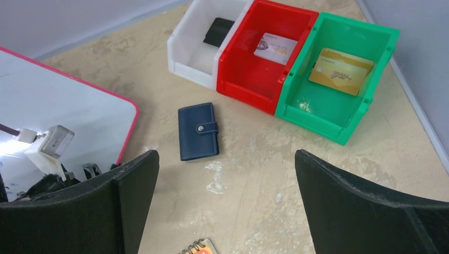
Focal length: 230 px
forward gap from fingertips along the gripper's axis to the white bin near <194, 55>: 0.36 metres
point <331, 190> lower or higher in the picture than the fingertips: lower
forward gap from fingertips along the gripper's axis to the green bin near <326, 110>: 0.20 metres
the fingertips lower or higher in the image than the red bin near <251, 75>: lower
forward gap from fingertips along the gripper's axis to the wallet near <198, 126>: 0.19 metres
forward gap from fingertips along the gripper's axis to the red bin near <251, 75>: 0.29 metres
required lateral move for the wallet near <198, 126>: left
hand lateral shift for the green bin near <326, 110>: 0.17 metres to the right
